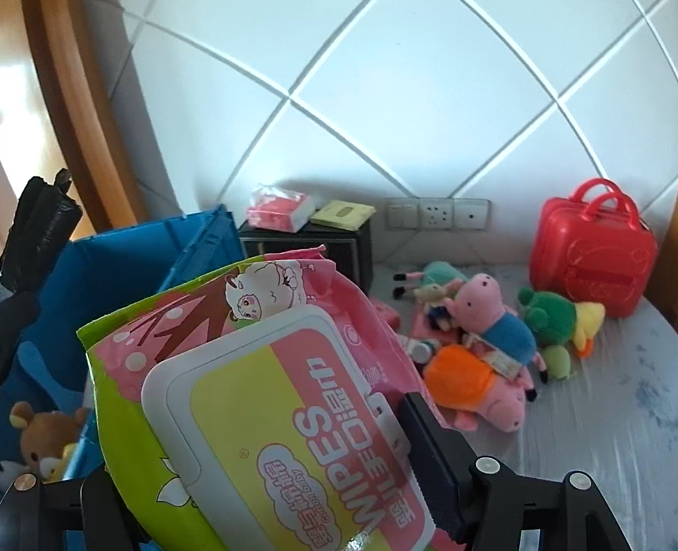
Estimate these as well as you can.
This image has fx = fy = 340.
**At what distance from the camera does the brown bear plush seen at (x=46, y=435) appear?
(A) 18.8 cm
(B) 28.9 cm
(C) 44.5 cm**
(B)

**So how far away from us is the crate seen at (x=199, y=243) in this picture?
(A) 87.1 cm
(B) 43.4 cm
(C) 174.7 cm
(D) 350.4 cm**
(B)

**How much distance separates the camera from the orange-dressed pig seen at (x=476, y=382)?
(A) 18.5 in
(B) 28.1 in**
(A)

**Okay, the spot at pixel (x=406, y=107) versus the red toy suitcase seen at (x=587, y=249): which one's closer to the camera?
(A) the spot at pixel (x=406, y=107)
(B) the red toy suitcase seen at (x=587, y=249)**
(B)

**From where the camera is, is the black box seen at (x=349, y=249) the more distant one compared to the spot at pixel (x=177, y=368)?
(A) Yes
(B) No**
(A)

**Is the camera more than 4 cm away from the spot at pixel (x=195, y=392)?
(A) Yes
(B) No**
(A)

